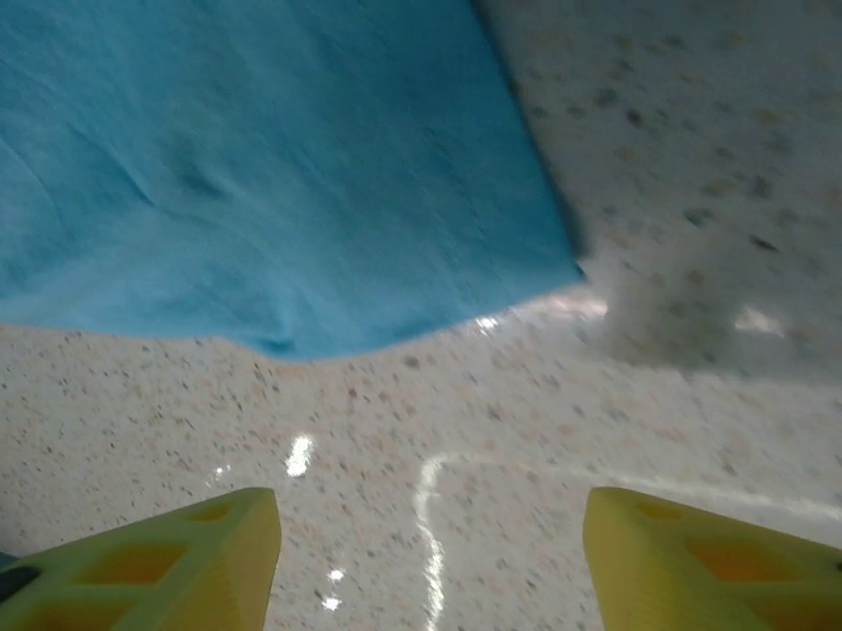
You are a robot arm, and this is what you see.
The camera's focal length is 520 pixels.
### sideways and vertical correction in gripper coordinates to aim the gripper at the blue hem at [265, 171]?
Left by 3.5cm / up by 5.2cm

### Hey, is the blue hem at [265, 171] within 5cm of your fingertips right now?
No

